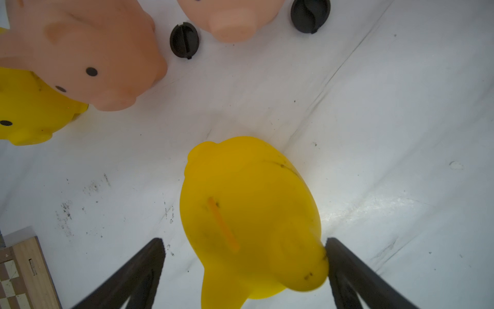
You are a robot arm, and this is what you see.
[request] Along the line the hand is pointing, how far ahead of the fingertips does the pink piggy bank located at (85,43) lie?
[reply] 8.4 cm.
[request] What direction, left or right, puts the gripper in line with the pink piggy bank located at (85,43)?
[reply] Left.
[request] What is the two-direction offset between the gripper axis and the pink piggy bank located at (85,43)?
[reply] 11.7 cm to the left and 9.7 cm up.
